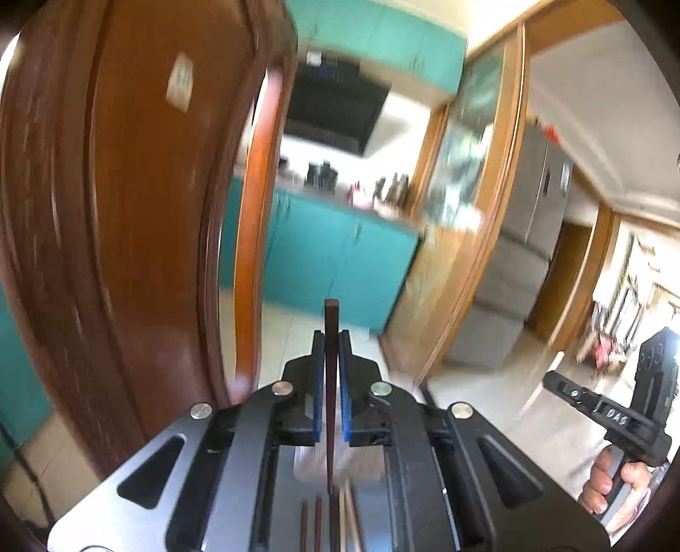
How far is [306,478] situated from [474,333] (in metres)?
1.58

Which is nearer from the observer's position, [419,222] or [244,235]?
[244,235]

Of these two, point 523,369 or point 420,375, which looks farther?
point 523,369

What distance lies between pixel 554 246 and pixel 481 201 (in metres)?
1.04

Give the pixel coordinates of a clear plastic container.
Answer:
(310, 465)

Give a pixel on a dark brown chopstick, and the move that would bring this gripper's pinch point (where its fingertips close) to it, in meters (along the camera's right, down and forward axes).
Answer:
(330, 323), offset (0.001, -0.014, -0.020)

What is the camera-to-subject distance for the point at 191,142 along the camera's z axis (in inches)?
4.89

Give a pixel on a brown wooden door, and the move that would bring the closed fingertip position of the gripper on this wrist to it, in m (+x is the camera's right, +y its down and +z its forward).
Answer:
[128, 212], offset (-0.097, -0.065, -0.034)

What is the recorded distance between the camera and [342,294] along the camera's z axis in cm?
156.0

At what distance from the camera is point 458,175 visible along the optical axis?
4.054ft

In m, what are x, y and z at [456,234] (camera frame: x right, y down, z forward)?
(0.598, -0.193, 1.122)

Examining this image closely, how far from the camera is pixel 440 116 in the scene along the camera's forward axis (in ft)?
5.21

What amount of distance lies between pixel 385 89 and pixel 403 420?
1775 mm

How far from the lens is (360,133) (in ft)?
5.27

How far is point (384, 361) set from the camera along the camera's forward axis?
57.30 inches

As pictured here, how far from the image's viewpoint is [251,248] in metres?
0.27

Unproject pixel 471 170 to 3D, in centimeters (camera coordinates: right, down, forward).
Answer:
(70.8, -52.5, 110.0)

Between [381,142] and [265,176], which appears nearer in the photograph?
[265,176]

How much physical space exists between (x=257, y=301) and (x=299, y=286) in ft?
4.08

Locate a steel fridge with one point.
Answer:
(540, 200)

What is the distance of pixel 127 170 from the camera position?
88 millimetres
